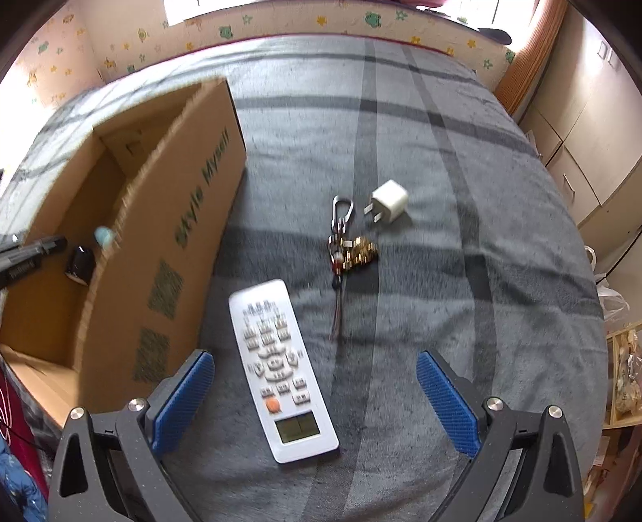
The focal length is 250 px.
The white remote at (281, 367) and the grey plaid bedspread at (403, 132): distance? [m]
Around 0.334 m
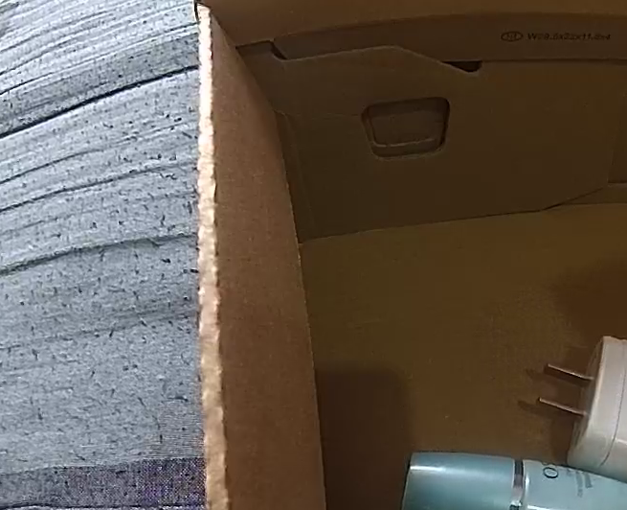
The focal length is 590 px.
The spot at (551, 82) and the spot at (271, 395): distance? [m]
Around 0.157 m
